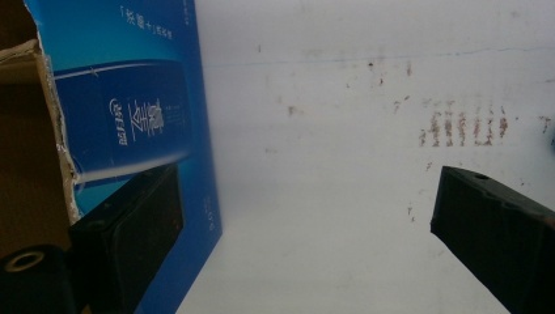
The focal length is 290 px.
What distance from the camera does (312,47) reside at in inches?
9.33

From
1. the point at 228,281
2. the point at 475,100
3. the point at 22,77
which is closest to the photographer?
the point at 22,77

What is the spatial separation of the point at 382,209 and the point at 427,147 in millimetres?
69

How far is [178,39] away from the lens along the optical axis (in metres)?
0.197

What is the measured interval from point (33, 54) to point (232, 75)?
0.165m

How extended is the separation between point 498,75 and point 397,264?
7.52 inches

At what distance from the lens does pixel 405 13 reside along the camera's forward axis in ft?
0.740

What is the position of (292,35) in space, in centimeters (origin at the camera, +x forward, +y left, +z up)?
(23.6, -1.2, 10.1)

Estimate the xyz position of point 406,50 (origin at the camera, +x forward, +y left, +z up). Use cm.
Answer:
(23.2, -10.5, 8.8)

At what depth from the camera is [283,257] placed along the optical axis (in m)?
0.287

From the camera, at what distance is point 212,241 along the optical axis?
0.834ft

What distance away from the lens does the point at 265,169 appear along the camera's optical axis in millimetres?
266

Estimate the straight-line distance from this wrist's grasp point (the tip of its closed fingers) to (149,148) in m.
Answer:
0.090

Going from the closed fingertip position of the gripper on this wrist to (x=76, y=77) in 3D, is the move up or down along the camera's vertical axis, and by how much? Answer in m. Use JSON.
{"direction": "up", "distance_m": 0.037}

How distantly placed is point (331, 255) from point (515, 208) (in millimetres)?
233

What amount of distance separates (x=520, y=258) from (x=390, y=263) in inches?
9.29

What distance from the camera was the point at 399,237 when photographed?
10.70 inches

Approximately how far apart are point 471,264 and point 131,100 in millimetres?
152

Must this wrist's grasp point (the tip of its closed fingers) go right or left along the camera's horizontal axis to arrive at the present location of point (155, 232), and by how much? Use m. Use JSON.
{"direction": "left", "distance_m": 0.042}

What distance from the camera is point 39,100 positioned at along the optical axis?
0.191 m

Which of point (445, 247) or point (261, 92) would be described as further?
point (445, 247)

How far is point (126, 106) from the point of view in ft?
0.442

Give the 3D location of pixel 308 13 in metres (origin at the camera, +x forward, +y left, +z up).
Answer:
(0.231, -0.025, 0.117)

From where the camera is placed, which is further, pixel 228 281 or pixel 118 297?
pixel 228 281

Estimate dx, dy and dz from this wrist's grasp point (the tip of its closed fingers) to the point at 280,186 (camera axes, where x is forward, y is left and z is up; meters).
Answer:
(0.155, 0.007, -0.020)

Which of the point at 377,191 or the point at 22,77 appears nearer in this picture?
the point at 22,77

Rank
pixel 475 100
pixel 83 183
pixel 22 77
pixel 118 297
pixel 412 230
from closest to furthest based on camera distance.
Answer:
pixel 118 297
pixel 83 183
pixel 22 77
pixel 475 100
pixel 412 230
